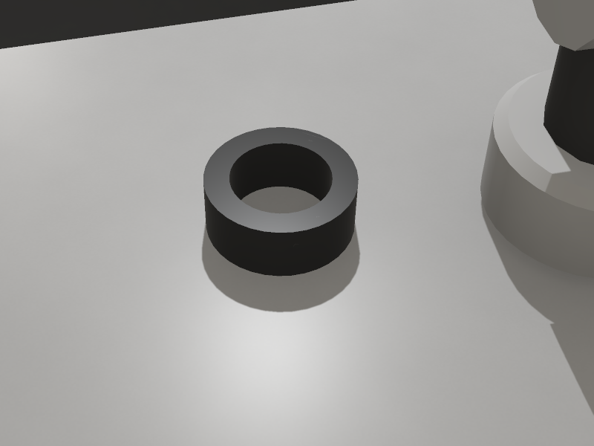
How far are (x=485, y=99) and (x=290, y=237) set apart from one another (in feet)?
0.38

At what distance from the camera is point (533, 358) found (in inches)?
11.71

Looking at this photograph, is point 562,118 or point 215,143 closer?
point 562,118

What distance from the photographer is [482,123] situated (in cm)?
37.1

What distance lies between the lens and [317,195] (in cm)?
34.1

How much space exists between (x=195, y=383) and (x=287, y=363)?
0.03 meters

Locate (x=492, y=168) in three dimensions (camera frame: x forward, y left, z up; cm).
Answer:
(32.3, -6.1, 1.7)

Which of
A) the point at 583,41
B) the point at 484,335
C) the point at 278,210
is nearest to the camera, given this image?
the point at 583,41

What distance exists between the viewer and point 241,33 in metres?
0.41

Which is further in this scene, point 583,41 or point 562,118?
point 562,118

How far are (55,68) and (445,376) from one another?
19.3cm

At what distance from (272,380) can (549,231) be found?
93 millimetres

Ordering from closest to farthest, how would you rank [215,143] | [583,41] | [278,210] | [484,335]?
[583,41], [484,335], [278,210], [215,143]

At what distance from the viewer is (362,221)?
33.5 centimetres

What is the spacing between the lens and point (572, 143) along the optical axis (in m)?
0.30

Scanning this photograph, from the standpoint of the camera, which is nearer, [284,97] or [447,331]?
[447,331]

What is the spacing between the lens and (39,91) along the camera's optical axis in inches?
14.92

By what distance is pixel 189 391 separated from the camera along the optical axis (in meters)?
0.29

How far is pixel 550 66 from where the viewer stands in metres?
0.40

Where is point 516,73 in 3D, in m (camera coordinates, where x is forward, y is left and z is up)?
(0.392, -0.083, 0.056)

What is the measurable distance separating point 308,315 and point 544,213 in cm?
7.6

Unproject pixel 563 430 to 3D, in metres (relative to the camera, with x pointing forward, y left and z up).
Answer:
(0.281, -0.072, -0.056)

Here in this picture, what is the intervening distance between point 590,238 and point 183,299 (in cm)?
12.2
